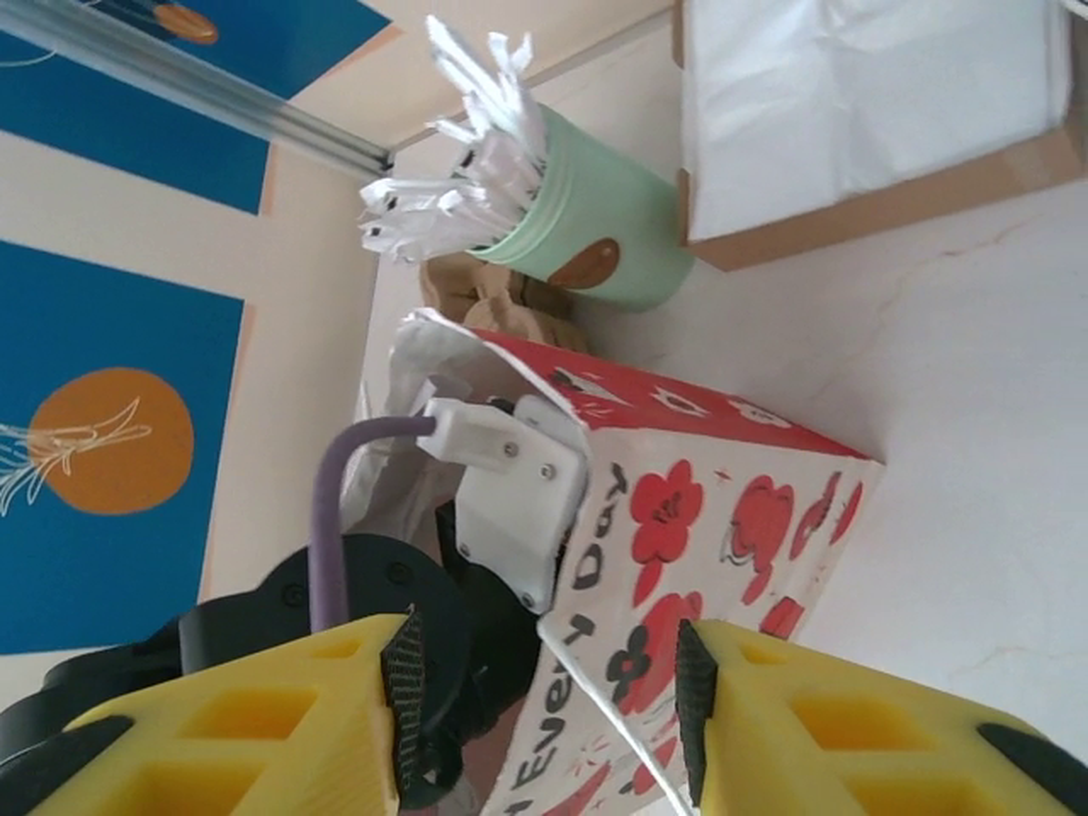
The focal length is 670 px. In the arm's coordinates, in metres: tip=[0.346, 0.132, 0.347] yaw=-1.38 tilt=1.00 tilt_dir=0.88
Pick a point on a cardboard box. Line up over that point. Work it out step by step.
Cardboard box: pixel (1041, 162)
Where the gripper would land: (1032, 594)
Gap right in the image ~ 0.038 m
Gap up in the image ~ 0.203 m
Image right, in the arm's axes = (cos(yaw), sin(yaw)) = (cos(-1.38), sin(-1.38)) = (0.190, -0.982)
Image up, in the arm's axes = (-sin(yaw), cos(yaw)) = (0.982, 0.190)
Move = gap right * image right + gap up * image up = 0.038 * (0.190, -0.982) + 0.203 * (0.982, 0.190) = (0.207, 0.001) m
Goal = tip + move = (0.346, 0.132) + (0.207, 0.001) = (0.553, 0.133) m
Length of the move = sqrt(0.207**2 + 0.001**2) = 0.207 m
Lined up to begin with (within 0.02 m)? 0.207 >= 0.02, so no
